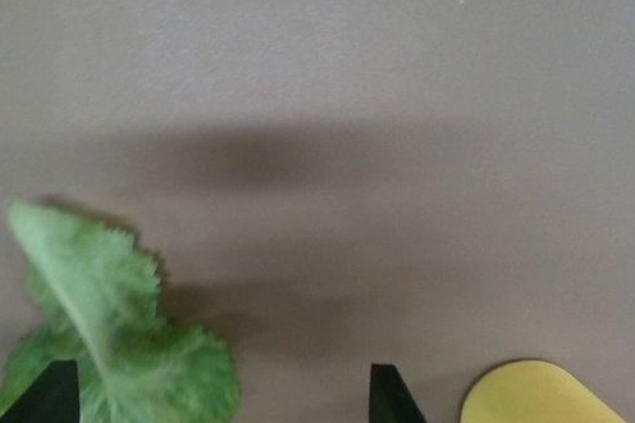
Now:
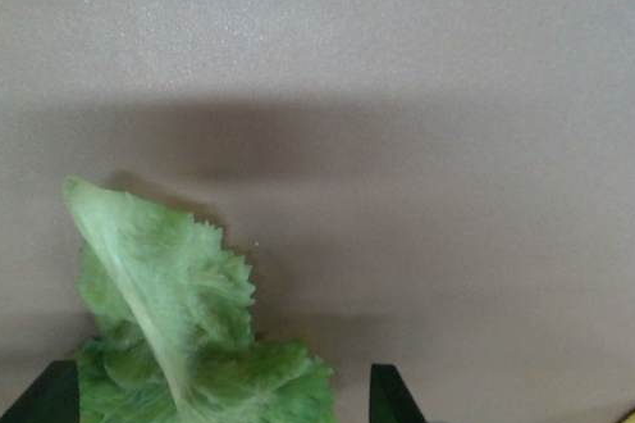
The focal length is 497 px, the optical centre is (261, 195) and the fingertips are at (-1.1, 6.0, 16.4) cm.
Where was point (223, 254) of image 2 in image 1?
[134, 254]
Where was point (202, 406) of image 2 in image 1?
[122, 375]
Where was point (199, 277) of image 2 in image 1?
[113, 272]
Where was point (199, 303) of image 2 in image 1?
[115, 292]
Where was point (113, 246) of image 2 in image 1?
[41, 250]
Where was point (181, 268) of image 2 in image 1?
[97, 265]
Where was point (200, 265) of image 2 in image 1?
[114, 263]
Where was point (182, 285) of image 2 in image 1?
[99, 278]
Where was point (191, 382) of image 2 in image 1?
[112, 355]
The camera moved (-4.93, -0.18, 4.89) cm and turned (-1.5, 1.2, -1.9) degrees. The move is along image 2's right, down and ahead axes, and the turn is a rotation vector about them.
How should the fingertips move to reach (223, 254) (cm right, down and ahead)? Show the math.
Match in image 1: (134, 254)
Lens distortion: small
With the camera's turn undone = (134, 254) rotated by (1.5, -1.2, 1.9) degrees = (122, 237)
Disparity in x = 122 - 223 = -101 px
Pixels from centre = 122 - 261 = -139 px
Depth = (focal length * move right - pixels from centre * move ahead) / disparity = (497 * (-4.93) - (-139) * 4.89) / (-101) = (-2450.21 - (-679.71)) / (-101) = -1770.5 / (-101) = 17.5 cm
Right of the camera = (x - centre x) * depth / focal length = (223 - 261) * 17.5 / 497 = -1.3 cm
Down from the camera = (y - centre y) * depth / focal length = (254 - 195) * 17.5 / 497 = 2.1 cm
From the fingertips = (right, down, depth) - fingertips = (-1.3, 2.1, 17.5) - (-1.1, 6.0, 16.4) = (-0.2, -3.9, 1.1) cm
Between the fingers? no
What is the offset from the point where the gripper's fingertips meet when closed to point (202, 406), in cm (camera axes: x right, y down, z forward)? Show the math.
Match in image 1: (122, 375)
Lens distortion: small
With the camera's turn undone = (122, 375) rotated by (1.5, -1.2, 1.9) degrees = (106, 357)
Disparity in x = 106 - 202 = -96 px
Pixels from centre = 106 - 261 = -155 px
Depth = (focal length * move right - pixels from centre * move ahead) / disparity = (497 * (-4.93) - (-155) * 4.89) / (-96) = (-2450.21 - (-757.95)) / (-96) = -1692.26 / (-96) = 17.6 cm
Right of the camera = (x - centre x) * depth / focal length = (202 - 261) * 17.6 / 497 = -2.1 cm
Down from the camera = (y - centre y) * depth / focal length = (406 - 195) * 17.6 / 497 = 7.5 cm
From the fingertips = (right, down, depth) - fingertips = (-2.1, 7.5, 17.6) - (-1.1, 6.0, 16.4) = (-1.0, 1.5, 1.2) cm
Between the fingers? maybe
